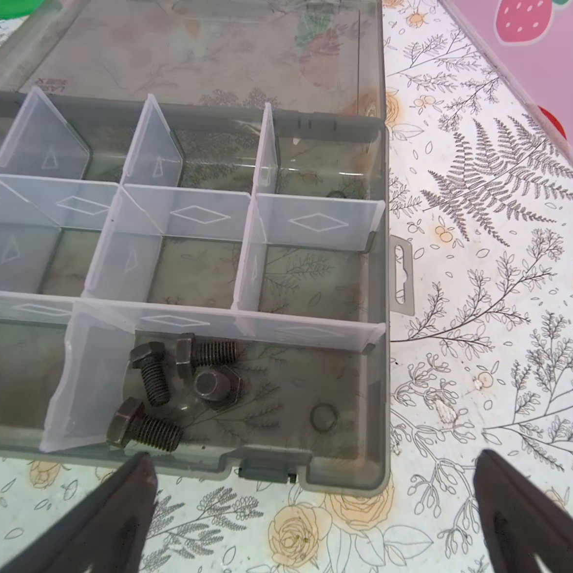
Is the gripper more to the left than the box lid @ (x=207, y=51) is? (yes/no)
no
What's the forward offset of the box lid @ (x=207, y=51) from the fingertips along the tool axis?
29.5 cm
